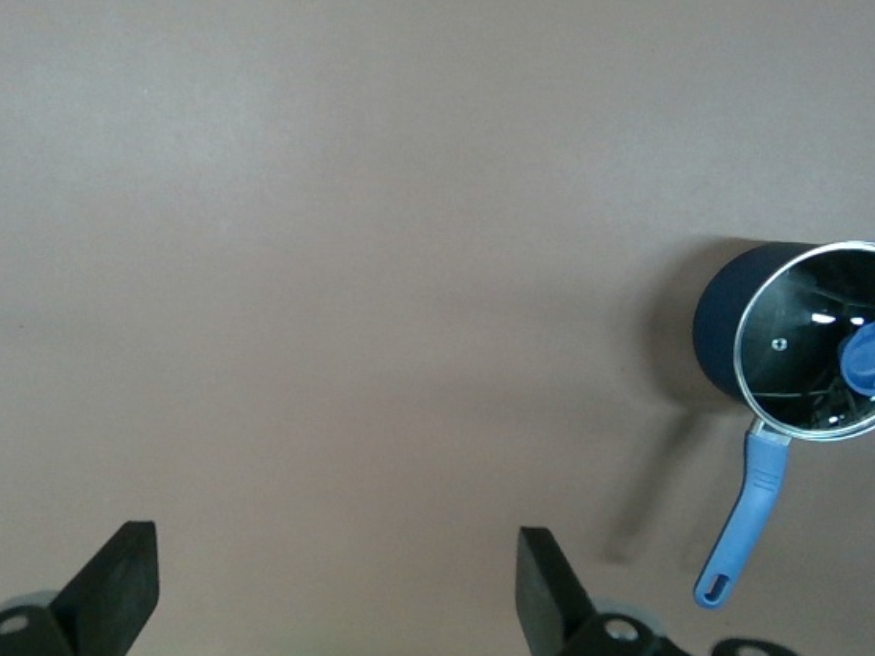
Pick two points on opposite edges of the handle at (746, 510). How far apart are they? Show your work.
Actual size ≈ 17.1 cm
Edge pixels: (714, 607), (773, 430)
Size in pixels = √((773 - 714)² + (607 - 430)²) = 187 px
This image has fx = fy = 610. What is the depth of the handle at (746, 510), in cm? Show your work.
Distance from the camera = focal length · actual size / size in pixels = 610 · 17.1 / 187 = 55.8 cm
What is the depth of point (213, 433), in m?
0.62
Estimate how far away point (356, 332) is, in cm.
59.3
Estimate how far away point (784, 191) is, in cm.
56.3
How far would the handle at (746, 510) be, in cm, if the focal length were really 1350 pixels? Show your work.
Distance from the camera = focal length · actual size / size in pixels = 1350 · 17.1 / 187 = 123.4 cm
